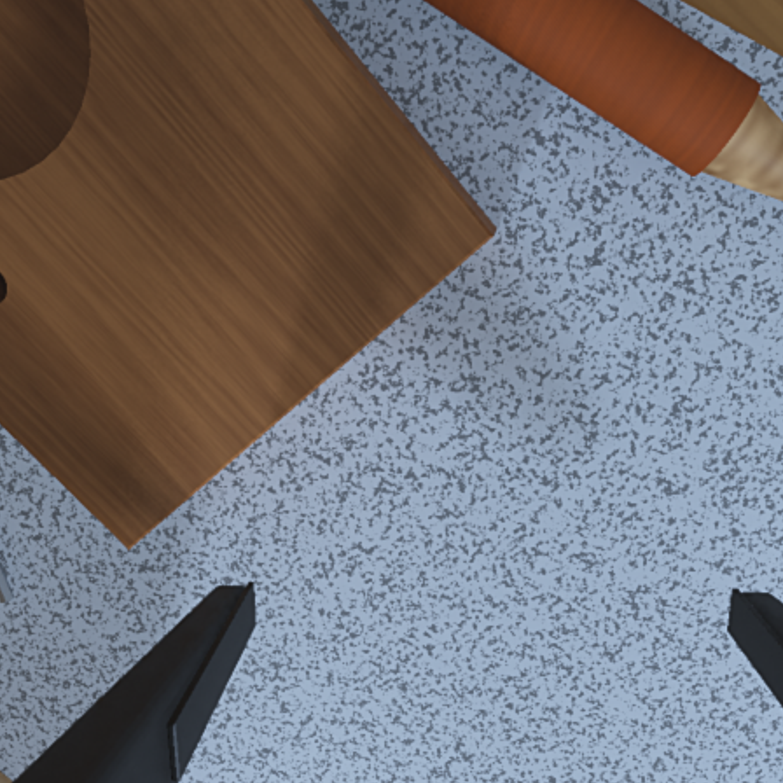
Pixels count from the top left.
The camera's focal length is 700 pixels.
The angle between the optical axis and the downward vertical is 18°.
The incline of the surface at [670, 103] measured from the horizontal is 19°.
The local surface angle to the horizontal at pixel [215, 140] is 0°.
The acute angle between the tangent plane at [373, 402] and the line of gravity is 90°.
